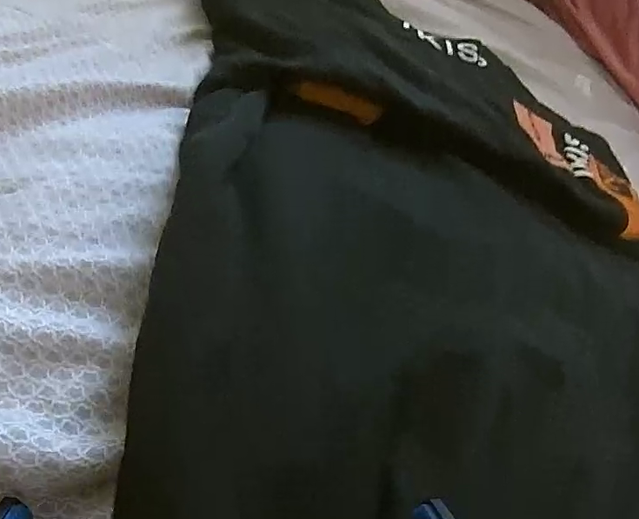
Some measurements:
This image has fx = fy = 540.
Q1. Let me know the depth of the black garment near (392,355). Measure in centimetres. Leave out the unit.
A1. 15.1

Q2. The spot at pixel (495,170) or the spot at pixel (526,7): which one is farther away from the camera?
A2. spot at pixel (526,7)

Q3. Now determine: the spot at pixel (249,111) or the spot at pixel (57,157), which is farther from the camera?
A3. spot at pixel (249,111)

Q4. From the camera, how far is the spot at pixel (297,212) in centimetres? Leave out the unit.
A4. 17.4

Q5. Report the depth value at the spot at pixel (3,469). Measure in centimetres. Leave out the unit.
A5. 8.8

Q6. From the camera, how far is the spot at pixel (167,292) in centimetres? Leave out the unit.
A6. 12.4

